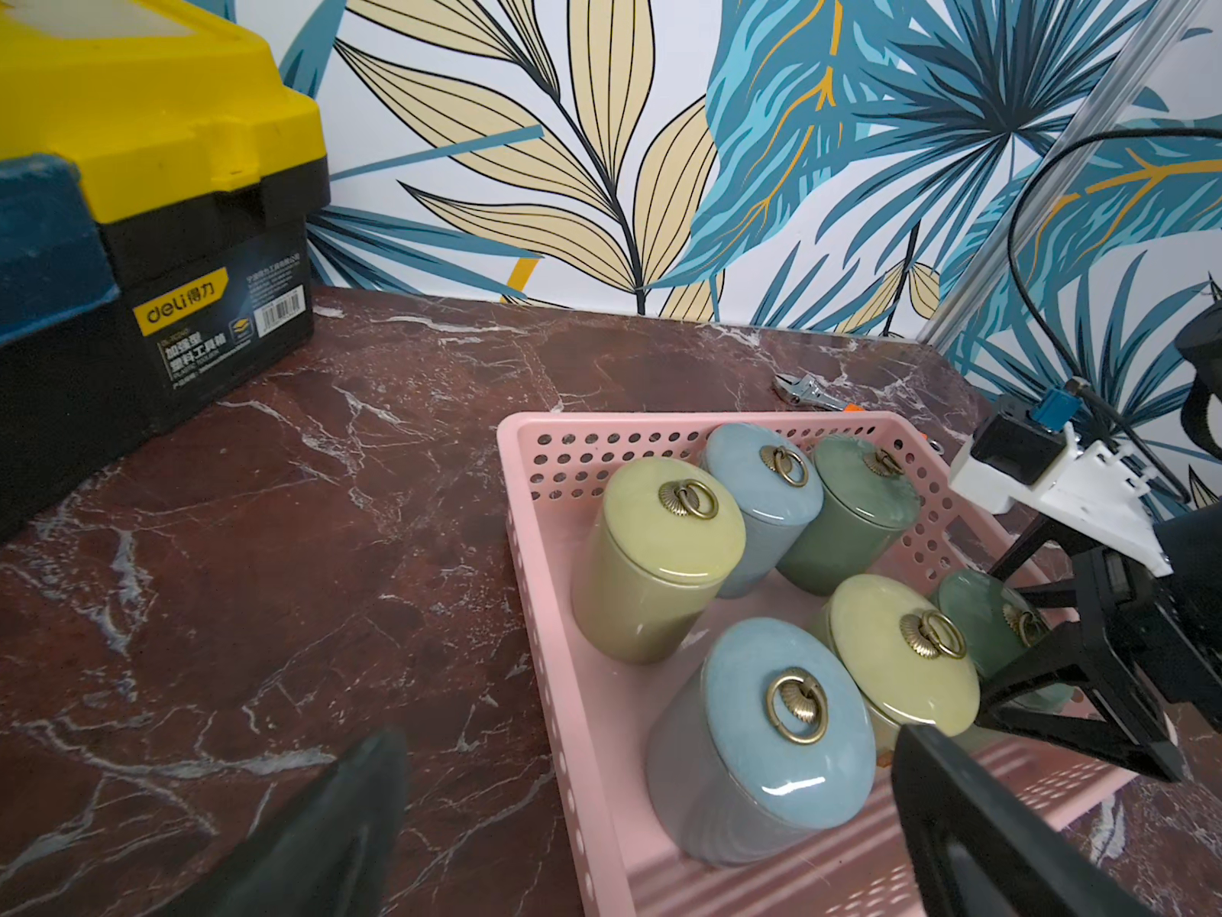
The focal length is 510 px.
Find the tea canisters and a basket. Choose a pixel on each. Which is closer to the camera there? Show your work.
Tea canisters: pixel (782, 763), depth ≈ 19.4 cm
Basket: pixel (553, 451), depth ≈ 31.2 cm
Comparison: 19.4 < 31.2
Answer: tea canisters
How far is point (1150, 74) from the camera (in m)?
0.614
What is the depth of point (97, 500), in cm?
27.0
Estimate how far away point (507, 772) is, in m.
0.247
